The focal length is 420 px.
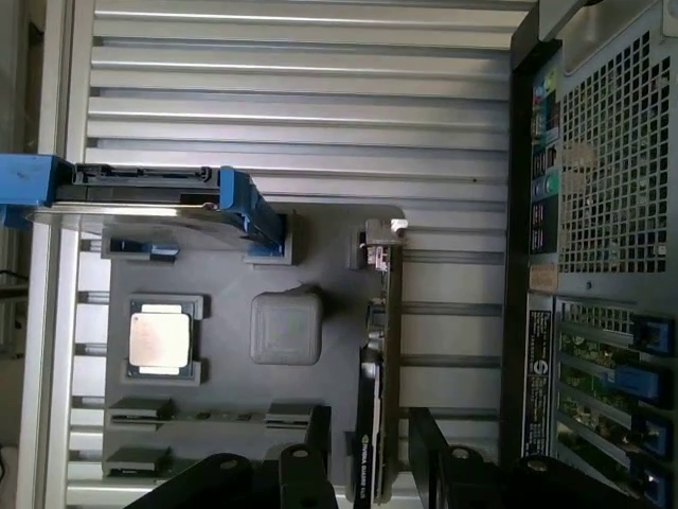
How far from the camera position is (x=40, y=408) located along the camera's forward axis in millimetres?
313

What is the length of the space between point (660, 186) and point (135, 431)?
1.149ft

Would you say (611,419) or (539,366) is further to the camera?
(539,366)

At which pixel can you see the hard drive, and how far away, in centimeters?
(149, 196), 16.2 centimeters

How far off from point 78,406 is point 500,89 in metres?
0.407

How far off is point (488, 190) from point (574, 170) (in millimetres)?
79

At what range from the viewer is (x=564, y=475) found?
0.087 meters

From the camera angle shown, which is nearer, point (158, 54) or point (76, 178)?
point (76, 178)

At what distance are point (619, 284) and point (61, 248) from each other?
14.55 inches

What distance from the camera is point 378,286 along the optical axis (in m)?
0.312

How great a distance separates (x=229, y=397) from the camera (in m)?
0.307

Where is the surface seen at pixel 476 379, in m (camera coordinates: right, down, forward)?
(0.105, 0.091, 0.315)

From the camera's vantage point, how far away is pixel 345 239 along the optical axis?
314mm

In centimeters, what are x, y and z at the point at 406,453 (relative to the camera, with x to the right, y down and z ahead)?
(5.1, 14.5, 31.1)

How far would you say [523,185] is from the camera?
0.986ft

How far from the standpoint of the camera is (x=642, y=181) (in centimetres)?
18.9

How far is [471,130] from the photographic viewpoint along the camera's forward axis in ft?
1.060

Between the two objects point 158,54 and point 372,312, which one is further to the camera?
point 158,54
